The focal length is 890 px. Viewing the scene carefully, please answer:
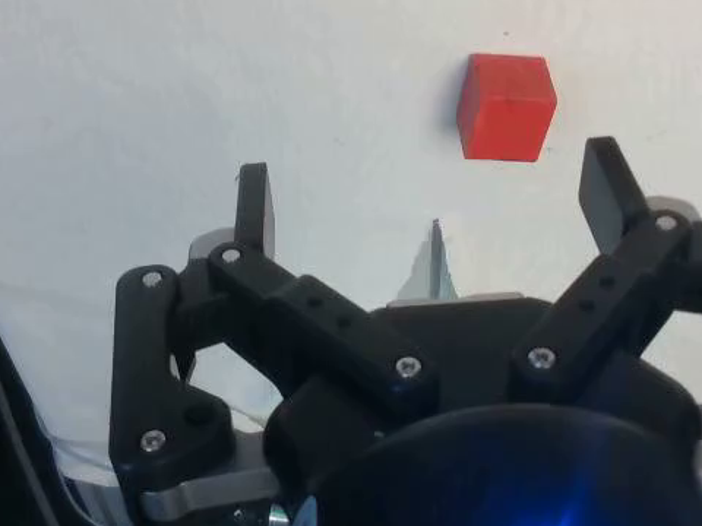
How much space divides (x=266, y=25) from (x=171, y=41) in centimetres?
6.3

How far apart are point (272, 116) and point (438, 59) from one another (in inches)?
4.70

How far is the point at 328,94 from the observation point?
24.11 inches

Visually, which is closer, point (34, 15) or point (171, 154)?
point (34, 15)

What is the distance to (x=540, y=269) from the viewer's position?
29.20 inches

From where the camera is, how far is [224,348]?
0.798 m

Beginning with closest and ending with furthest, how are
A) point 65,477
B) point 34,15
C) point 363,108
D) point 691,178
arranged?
point 34,15, point 363,108, point 691,178, point 65,477

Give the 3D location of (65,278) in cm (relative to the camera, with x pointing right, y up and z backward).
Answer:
(-23.6, -1.3, -72.8)

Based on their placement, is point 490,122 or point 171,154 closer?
point 490,122

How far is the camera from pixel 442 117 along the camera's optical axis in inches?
24.81

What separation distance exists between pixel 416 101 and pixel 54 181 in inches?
10.70

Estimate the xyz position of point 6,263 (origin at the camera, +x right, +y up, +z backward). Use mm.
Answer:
(-279, -1, -714)

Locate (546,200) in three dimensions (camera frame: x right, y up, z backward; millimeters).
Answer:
(149, 47, -689)

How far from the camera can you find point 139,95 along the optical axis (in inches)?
23.89

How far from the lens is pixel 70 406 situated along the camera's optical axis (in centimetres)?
85.4

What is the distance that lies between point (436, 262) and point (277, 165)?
162 mm

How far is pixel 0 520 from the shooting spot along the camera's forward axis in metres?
1.102

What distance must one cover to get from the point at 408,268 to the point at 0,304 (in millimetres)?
346

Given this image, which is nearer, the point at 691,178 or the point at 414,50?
the point at 414,50

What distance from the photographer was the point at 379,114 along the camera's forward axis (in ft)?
2.053

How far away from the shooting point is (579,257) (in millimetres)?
734

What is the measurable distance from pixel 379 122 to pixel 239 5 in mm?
128

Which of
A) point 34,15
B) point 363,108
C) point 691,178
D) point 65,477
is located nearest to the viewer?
point 34,15
